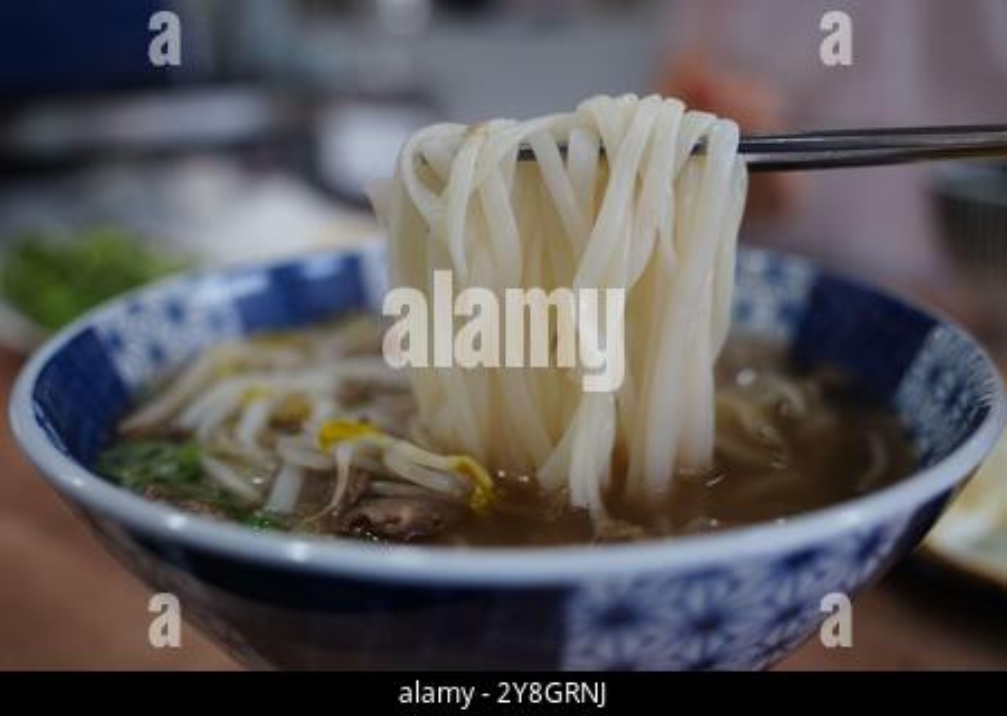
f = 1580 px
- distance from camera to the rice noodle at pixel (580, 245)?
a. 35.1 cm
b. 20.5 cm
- a.
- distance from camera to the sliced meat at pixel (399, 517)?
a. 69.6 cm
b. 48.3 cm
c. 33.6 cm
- c.
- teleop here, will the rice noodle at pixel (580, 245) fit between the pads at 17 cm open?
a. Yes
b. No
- a.
